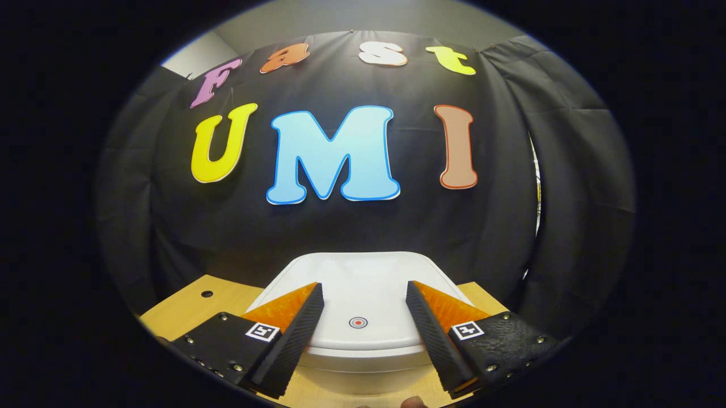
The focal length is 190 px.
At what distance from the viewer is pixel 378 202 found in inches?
17.78

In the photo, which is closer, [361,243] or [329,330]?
[329,330]

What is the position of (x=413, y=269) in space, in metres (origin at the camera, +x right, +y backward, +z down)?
(0.063, -0.217, 0.088)

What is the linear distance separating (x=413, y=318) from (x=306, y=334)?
0.082 metres

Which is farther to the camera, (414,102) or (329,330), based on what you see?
(414,102)

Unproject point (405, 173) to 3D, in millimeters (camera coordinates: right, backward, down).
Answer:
(104, -446, -105)

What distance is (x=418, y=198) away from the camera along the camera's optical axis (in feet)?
1.529

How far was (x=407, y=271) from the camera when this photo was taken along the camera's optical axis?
0.691ft

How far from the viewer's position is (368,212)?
455 millimetres

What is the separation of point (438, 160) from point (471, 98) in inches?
13.39

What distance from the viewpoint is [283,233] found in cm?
46.0

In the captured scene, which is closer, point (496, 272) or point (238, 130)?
point (238, 130)

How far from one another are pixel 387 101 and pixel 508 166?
0.467 metres

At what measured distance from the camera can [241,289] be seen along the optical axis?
1.598 ft

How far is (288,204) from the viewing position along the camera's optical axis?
44.3 centimetres

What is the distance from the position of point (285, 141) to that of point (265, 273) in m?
0.471

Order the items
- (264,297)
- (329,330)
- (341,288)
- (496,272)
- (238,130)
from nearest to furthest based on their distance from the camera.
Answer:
(329,330)
(264,297)
(341,288)
(238,130)
(496,272)

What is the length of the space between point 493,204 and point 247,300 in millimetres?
911

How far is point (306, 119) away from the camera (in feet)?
1.371

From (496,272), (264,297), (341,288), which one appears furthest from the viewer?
(496,272)

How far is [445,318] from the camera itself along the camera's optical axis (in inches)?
3.25

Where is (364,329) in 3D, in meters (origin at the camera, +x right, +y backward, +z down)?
(0.000, -0.108, 0.103)

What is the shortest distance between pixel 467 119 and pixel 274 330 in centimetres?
66.8
